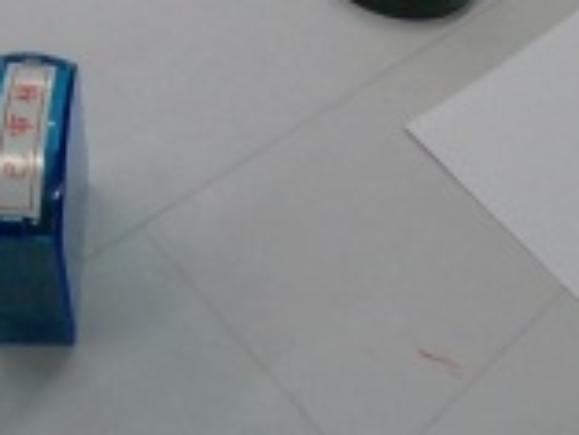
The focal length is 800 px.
| sensor-to-point (484,204) distance | 0.250 meters. |
| sensor-to-point (1,359) distance | 0.195 meters. |
| sensor-to-point (507,141) distance | 0.266 meters. |
| sensor-to-point (488,178) distance | 0.255 meters. |
| sensor-to-point (138,267) distance | 0.215 meters. |
